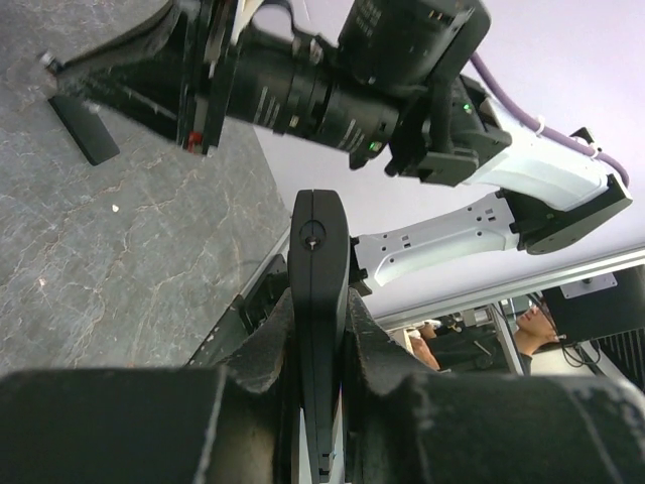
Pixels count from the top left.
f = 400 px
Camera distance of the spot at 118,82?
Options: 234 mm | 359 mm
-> 234 mm
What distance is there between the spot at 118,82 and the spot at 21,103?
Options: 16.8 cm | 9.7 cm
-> 9.7 cm
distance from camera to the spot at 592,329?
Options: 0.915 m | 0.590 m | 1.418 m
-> 0.915 m
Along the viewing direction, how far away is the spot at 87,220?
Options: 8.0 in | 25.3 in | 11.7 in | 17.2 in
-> 11.7 in
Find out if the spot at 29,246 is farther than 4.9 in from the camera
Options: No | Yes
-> Yes
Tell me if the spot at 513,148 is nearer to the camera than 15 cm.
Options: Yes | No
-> No
